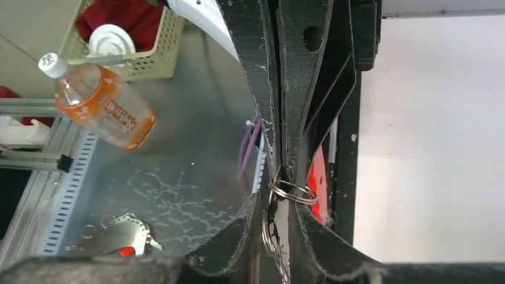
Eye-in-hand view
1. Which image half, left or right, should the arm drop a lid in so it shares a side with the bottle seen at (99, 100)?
Left.
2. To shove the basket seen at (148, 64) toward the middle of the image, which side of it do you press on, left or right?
Left.
